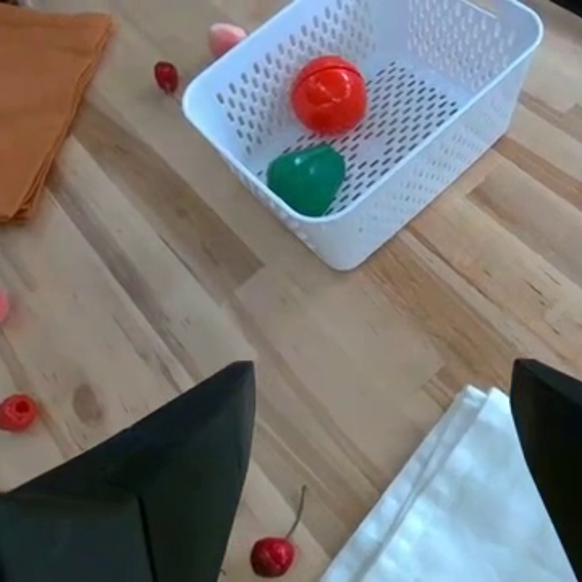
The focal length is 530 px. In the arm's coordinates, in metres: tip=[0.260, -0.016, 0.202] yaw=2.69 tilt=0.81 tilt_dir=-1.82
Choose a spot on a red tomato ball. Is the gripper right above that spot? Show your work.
Red tomato ball: at (328, 92)
Spot straight below the gripper: (432, 475)
Error right in the picture ≈ -0.052 m
Error up in the picture ≈ 0.249 m
Picture right, in the arm's axes = (cos(yaw), sin(yaw)) = (cos(2.69), sin(2.69)) = (-0.900, 0.436)
Picture up, in the arm's axes = (-sin(yaw), cos(yaw)) = (-0.436, -0.900)
Move = error right × picture right + error up × picture up = -0.052 × (-0.900, 0.436) + 0.249 × (-0.436, -0.900) = (-0.062, -0.247) m
Target = tip + move = (0.260, -0.016) + (-0.062, -0.247) = (0.198, -0.263) m
Distance to move = √((-0.062)² + (-0.247)²) = 0.255 m
Lined up (within 0.02 m)? 0.255 ≥ 0.02, so no
